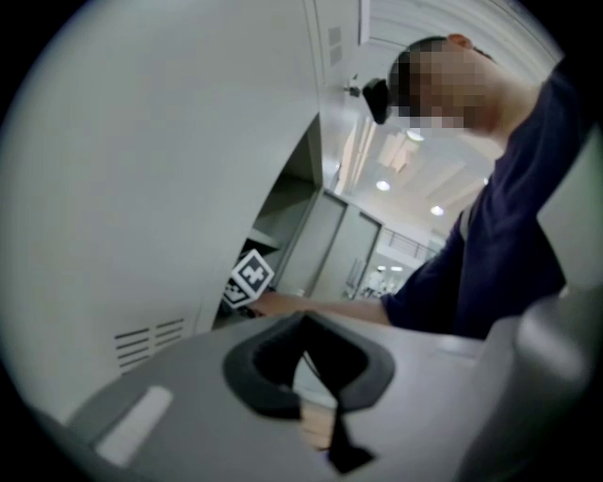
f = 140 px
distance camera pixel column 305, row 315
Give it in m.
roughly 0.097 m
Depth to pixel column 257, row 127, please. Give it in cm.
roughly 9.9 cm
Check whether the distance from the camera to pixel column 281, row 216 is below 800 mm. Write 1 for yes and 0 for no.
1
